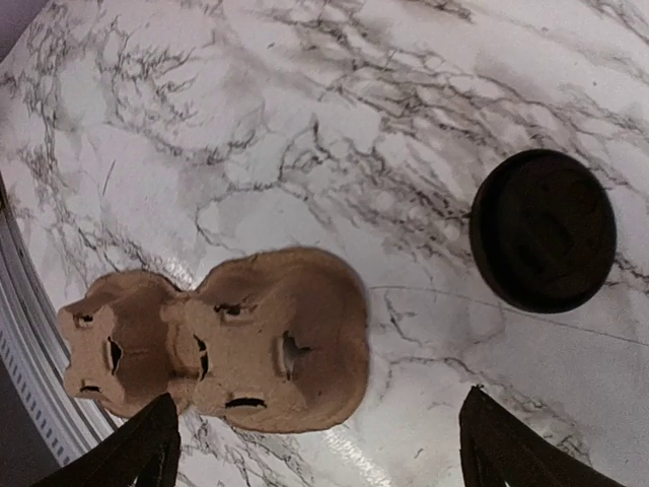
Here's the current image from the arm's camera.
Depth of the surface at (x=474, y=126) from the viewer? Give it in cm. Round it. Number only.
19

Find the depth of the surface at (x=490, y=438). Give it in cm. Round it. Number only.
7

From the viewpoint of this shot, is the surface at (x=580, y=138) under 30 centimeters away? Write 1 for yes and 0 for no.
1

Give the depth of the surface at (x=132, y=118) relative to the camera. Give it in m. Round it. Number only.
0.24

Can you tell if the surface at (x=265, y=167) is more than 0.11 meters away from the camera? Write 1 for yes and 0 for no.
1

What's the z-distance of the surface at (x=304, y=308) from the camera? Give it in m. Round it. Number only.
0.16

